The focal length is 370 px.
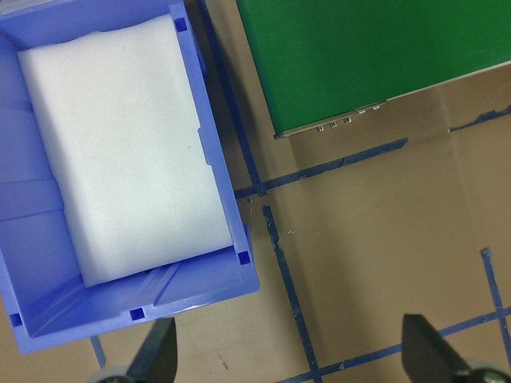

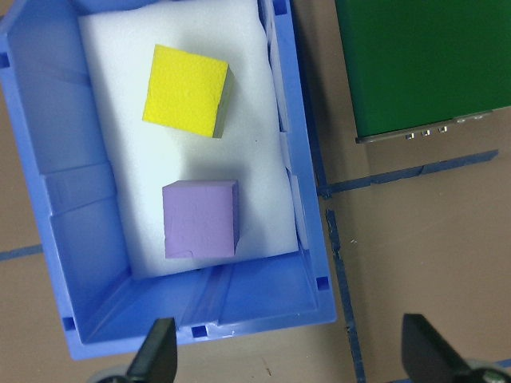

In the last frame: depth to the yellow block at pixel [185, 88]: 30 centimeters.
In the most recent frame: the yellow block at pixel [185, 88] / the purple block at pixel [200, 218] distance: 11 centimeters.
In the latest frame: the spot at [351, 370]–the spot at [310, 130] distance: 27 centimeters.
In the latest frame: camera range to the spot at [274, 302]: 29 centimeters.
